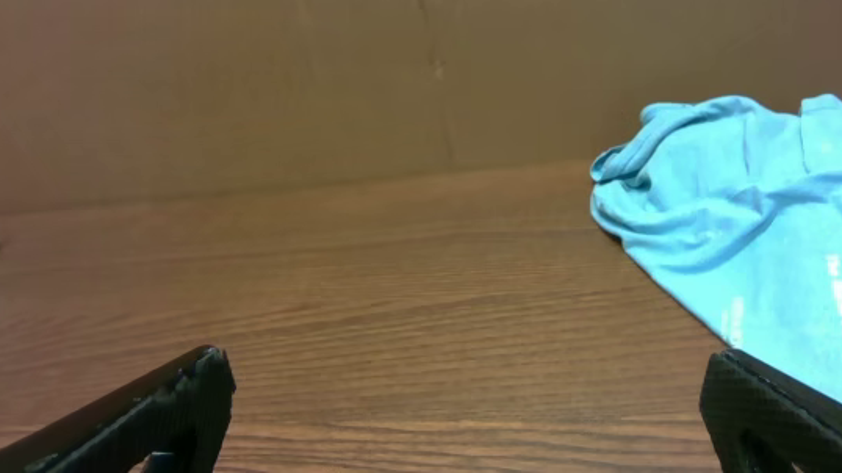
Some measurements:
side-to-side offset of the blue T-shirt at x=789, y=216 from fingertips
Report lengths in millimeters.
That's 231 mm right.
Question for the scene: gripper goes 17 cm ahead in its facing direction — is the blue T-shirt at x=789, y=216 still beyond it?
Yep
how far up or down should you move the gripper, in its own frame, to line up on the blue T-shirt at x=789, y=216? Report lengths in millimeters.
It's 98 mm down.
